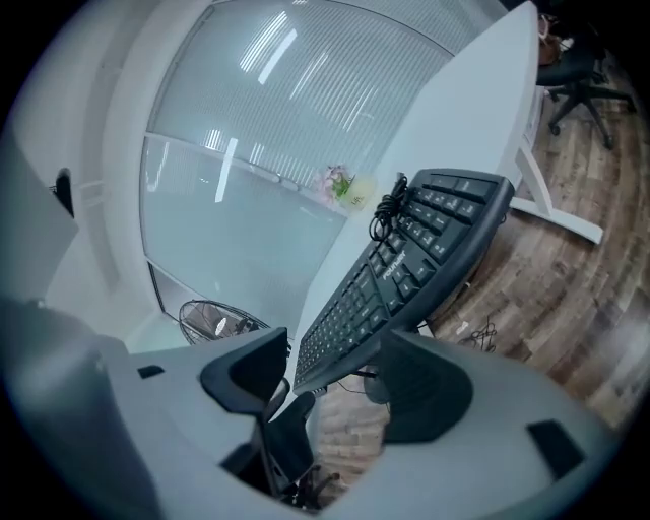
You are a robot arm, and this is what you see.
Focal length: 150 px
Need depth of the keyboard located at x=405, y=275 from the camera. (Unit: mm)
roughly 117 millimetres
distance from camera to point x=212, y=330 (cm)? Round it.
roughly 69 centimetres
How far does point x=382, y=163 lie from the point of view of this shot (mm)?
roughly 537 millimetres
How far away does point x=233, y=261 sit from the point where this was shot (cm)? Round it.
roughly 87 centimetres
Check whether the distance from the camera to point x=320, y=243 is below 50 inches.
yes
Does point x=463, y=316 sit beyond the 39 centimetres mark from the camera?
yes
